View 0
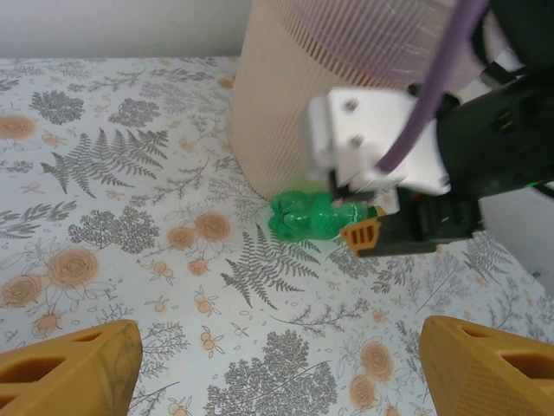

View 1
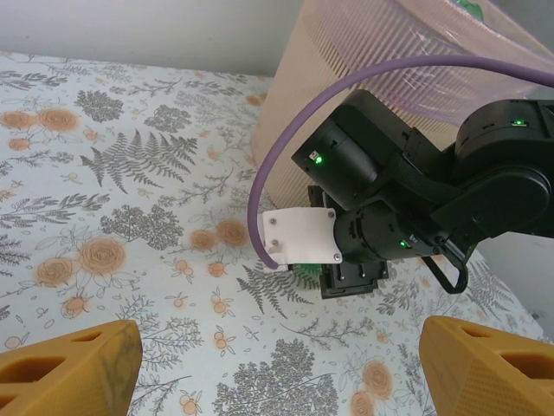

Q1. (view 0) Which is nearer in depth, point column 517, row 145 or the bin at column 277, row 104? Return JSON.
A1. {"answer": "point column 517, row 145"}

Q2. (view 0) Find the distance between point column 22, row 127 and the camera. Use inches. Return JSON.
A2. {"answer_in": 15.3}

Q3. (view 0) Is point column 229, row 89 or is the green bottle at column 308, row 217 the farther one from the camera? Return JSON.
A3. {"answer": "point column 229, row 89"}

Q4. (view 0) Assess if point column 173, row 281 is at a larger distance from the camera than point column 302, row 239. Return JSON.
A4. {"answer": false}

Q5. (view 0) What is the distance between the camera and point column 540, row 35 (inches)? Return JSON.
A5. {"answer_in": 5.4}

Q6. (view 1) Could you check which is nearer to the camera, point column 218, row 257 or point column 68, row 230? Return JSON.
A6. {"answer": "point column 68, row 230"}

